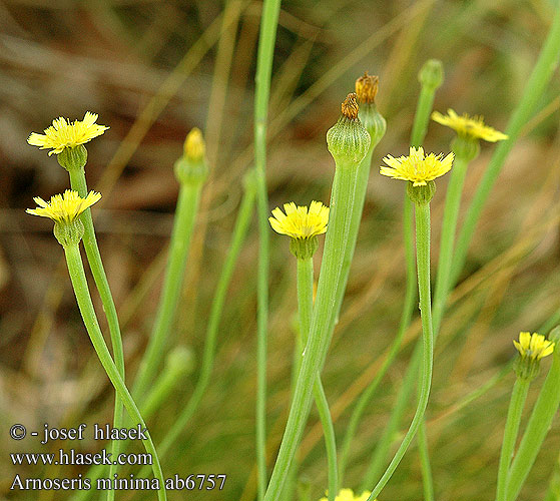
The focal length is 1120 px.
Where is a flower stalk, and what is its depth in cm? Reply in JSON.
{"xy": [176, 257], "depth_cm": 16.2}
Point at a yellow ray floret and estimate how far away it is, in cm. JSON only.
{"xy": [67, 133], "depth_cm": 13.6}
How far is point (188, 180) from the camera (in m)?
0.164
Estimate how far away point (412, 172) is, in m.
0.129
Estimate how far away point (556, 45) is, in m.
0.162
